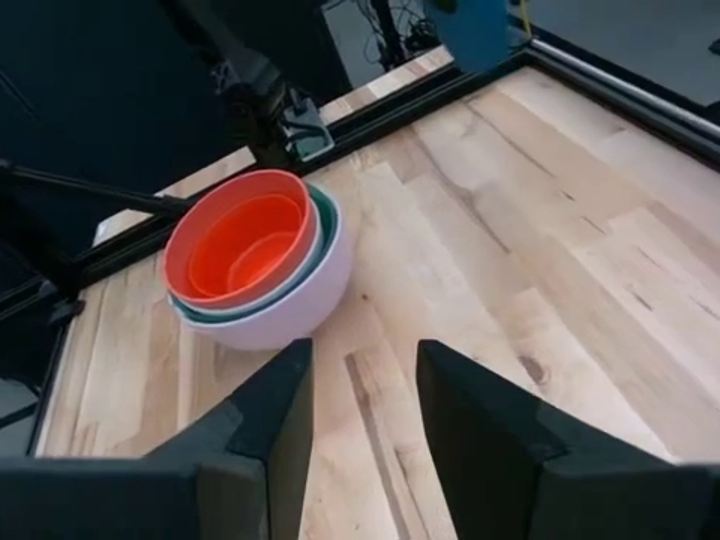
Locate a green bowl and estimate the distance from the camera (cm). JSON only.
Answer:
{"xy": [320, 260], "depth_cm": 41.2}

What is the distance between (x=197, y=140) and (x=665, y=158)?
1268mm

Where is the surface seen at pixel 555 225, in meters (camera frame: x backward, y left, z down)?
(-0.465, -0.179, -0.041)

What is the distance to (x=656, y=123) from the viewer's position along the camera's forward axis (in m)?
0.495

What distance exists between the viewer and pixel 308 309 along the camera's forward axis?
16.22 inches

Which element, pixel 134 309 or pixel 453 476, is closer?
pixel 453 476

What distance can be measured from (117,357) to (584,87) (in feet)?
2.090

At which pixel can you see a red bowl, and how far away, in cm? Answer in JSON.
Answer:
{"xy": [239, 242], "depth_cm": 49.2}

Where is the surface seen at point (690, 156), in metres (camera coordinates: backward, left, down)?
(-0.465, -0.298, -0.103)

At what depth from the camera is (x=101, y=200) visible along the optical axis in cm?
62.9

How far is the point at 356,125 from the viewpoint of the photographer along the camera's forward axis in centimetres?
71.2

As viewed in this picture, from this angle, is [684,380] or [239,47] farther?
[239,47]

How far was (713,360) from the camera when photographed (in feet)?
1.108

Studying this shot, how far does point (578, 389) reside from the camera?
35.4 centimetres

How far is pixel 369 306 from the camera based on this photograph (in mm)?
478

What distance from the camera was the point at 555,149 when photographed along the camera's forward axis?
1.774 feet

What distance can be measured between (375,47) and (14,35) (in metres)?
2.329

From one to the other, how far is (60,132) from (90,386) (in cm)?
110.7
